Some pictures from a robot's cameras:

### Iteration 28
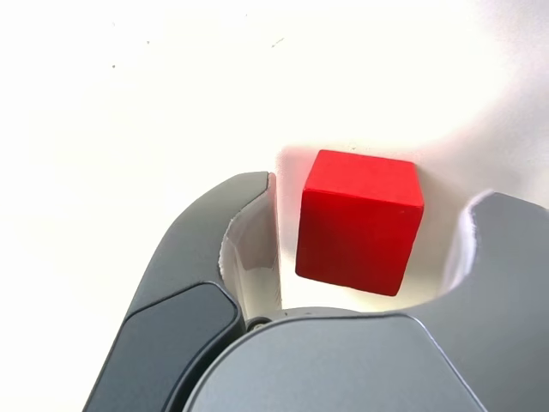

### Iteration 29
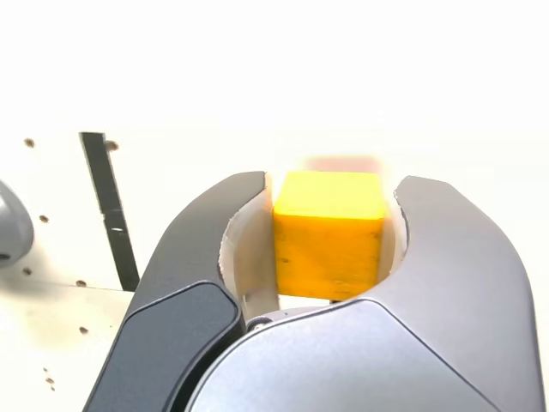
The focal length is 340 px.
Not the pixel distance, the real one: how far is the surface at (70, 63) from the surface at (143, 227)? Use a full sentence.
The distance separating the surface at (70, 63) and the surface at (143, 227) is roughly 12.6 centimetres.

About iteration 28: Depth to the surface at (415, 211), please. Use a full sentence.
The depth of the surface at (415, 211) is 10.8 centimetres.

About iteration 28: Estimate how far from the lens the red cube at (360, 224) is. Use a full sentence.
Seen from the camera, the red cube at (360, 224) lies at a depth of 11.5 centimetres.

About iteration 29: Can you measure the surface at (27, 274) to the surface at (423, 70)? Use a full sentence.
The distance from the surface at (27, 274) to the surface at (423, 70) is 36.7 centimetres.

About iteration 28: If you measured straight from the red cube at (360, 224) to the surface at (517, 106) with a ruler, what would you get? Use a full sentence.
The segment joining the red cube at (360, 224) and the surface at (517, 106) has a length of 6.9 centimetres.

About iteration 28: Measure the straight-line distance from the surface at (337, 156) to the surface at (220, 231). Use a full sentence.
The actual distance between the surface at (337, 156) and the surface at (220, 231) is close to 6.9 centimetres.

